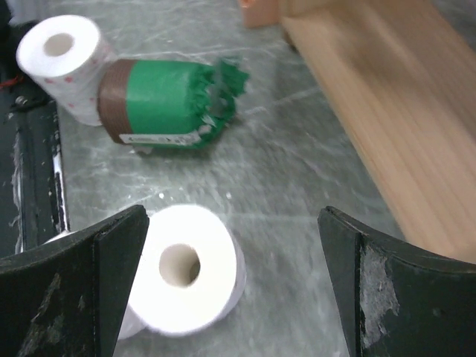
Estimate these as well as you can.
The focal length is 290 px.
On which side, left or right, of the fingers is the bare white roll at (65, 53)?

Left

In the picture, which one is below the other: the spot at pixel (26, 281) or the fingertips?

The spot at pixel (26, 281)

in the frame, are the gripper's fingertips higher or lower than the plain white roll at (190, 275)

Higher

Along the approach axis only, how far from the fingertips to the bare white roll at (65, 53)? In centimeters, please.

26.8 cm

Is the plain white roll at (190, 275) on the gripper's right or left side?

Left

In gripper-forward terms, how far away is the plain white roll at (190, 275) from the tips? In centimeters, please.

2.1 cm

